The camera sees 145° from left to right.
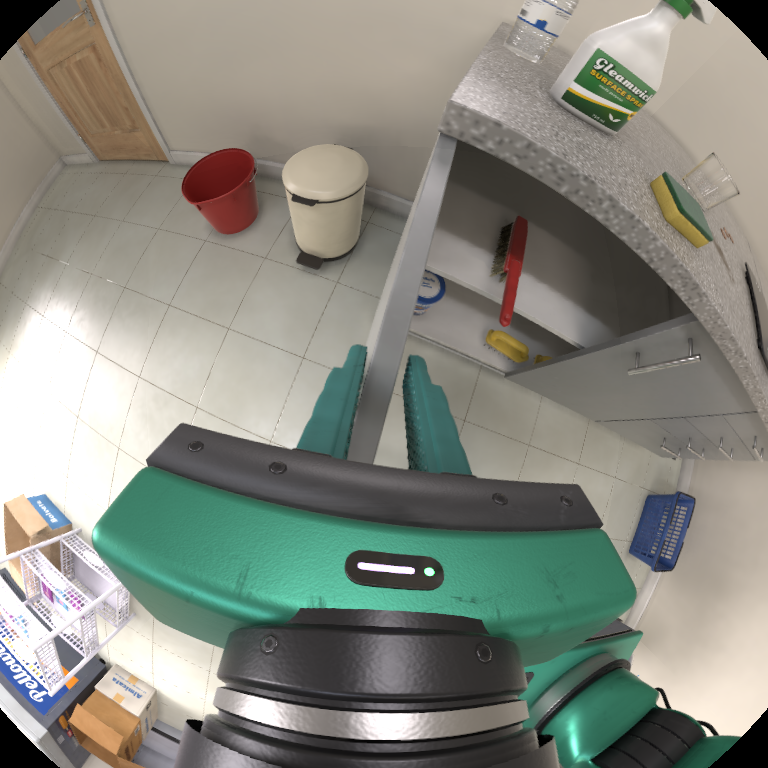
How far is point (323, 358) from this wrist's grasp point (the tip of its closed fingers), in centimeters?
82.2

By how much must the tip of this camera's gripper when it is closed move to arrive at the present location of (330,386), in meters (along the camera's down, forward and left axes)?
(0.013, -0.069, 0.026)

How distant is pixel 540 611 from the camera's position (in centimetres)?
4.2

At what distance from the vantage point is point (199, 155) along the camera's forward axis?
93.7 centimetres

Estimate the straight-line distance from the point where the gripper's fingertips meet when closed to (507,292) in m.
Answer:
0.385

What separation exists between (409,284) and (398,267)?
14 mm

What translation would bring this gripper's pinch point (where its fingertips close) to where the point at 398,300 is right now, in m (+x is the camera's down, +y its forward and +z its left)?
(-0.040, -0.022, -0.008)

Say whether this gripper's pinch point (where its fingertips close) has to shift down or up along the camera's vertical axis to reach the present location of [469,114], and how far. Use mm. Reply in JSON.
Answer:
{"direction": "up", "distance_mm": 218}

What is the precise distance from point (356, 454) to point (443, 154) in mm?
255

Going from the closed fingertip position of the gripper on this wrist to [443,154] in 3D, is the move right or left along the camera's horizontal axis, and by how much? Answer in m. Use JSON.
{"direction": "right", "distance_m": 0.051}

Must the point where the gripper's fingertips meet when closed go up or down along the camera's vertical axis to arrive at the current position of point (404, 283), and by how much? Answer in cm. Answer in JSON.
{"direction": "up", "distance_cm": 5.3}

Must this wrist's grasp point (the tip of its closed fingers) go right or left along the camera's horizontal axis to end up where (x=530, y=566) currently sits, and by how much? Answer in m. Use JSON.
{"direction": "right", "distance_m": 0.031}

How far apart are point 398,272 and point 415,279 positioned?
12 millimetres

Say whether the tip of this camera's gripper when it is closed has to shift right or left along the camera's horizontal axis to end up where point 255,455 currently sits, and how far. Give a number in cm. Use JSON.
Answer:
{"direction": "left", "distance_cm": 3.4}

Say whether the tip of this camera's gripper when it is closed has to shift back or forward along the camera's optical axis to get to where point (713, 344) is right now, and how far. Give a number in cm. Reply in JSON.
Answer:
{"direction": "forward", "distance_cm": 7.7}

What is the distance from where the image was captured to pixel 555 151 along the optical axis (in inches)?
7.09

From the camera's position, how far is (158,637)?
0.741 m

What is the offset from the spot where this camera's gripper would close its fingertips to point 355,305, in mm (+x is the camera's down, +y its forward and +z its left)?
(-264, 829, 101)

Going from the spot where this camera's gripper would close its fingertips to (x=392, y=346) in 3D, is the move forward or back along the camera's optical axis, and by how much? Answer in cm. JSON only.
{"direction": "back", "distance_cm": 2.6}

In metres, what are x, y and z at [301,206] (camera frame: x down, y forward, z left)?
(-0.503, 0.735, 0.234)
